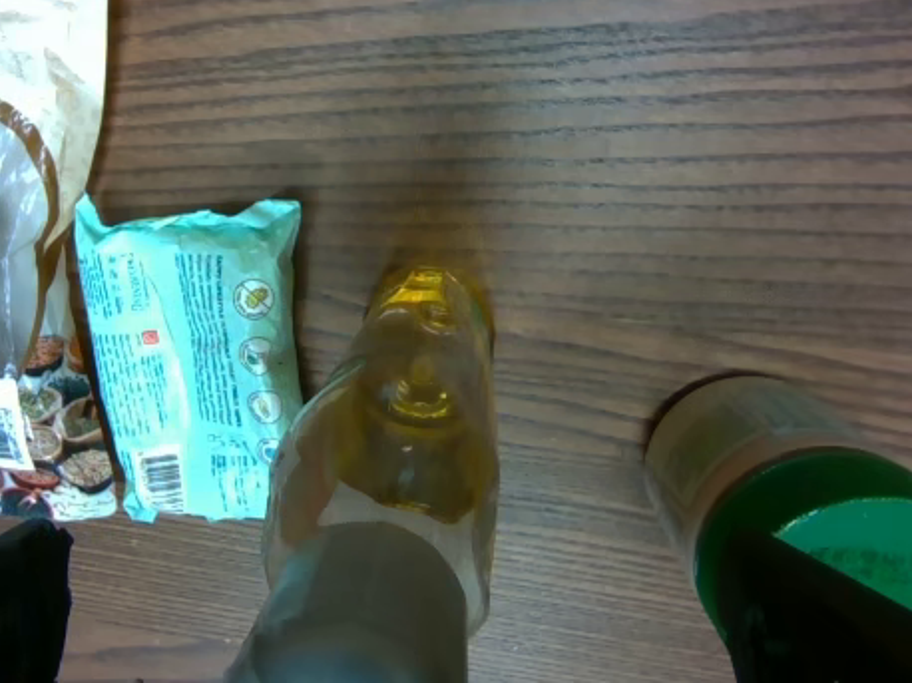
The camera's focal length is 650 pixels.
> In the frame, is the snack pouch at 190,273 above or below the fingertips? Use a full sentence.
In the frame, the snack pouch at 190,273 is above the fingertips.
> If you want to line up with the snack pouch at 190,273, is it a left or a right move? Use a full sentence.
Relative to the end effector, the snack pouch at 190,273 falls on the left.
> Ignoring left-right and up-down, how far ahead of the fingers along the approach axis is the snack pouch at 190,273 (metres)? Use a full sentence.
Only counting the approach direction, the snack pouch at 190,273 is forward of the fingertip plane by 0.122 m.
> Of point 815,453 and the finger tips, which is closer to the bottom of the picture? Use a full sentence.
The finger tips are nearer the bottom of the picture than point 815,453.
